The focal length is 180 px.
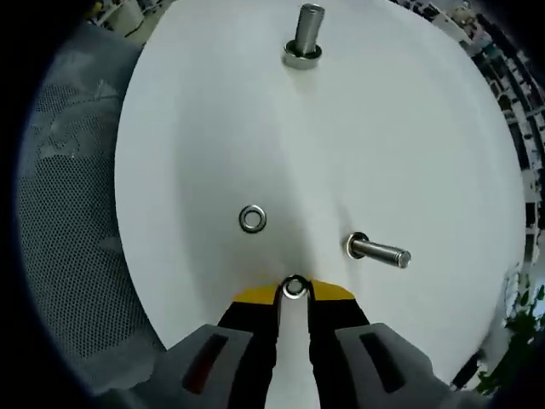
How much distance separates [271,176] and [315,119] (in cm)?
6.0

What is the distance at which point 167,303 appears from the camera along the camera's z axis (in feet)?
0.362

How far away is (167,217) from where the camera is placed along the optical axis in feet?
0.383

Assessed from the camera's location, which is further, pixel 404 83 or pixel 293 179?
pixel 404 83

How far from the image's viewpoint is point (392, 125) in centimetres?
14.0

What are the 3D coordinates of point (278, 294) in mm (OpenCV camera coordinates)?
(-4, 49, 89)

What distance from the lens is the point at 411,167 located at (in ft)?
0.453

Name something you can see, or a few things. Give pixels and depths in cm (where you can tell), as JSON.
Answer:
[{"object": "white table", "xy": [409, 128], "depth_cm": 14.2}, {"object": "small washer", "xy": [294, 287], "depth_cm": 12.0}, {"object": "stud", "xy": [305, 36]}]

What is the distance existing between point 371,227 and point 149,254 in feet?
0.595

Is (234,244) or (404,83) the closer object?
(234,244)

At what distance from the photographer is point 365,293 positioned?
125mm

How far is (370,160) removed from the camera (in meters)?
0.134

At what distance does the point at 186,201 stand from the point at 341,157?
0.402 feet

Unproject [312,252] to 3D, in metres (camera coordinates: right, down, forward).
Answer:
(0.018, 0.034, 0.124)

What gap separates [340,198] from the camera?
129 mm

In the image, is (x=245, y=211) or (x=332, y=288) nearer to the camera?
(x=332, y=288)

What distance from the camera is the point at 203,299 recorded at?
0.114 meters
